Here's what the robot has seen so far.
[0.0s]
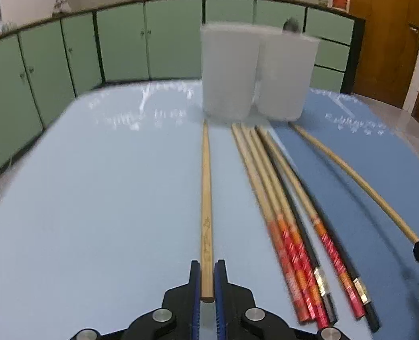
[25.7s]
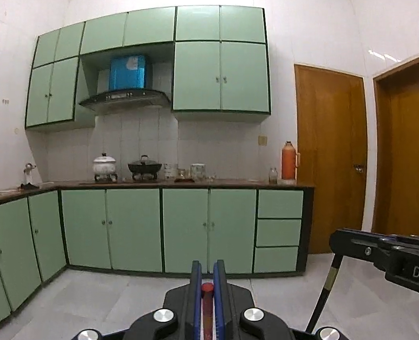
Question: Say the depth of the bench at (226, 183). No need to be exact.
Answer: 1.86 m

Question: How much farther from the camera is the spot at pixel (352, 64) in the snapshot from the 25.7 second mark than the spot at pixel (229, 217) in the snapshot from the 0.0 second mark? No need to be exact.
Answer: 2.13 m

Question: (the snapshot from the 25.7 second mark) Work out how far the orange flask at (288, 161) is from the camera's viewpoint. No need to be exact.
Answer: 1.95 m

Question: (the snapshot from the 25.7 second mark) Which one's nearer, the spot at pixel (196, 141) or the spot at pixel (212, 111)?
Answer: The spot at pixel (212, 111)

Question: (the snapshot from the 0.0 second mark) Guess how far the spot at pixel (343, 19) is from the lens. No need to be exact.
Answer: 1.35 m

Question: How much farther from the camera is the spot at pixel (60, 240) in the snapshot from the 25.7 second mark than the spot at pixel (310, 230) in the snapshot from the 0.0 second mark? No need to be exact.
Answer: 1.62 m

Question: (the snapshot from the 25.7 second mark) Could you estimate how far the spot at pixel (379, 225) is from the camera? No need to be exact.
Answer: 2.23 m

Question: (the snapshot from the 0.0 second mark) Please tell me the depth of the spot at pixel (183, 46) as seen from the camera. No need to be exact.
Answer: 1.76 m

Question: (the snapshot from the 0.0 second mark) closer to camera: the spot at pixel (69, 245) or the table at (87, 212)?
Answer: The spot at pixel (69, 245)

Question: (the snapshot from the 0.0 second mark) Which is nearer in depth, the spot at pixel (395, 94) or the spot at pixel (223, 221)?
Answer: The spot at pixel (223, 221)

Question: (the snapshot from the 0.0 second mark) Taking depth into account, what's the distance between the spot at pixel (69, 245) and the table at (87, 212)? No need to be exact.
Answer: 0.04 m

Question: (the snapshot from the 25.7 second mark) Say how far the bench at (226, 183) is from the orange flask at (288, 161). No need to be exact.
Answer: 0.56 m

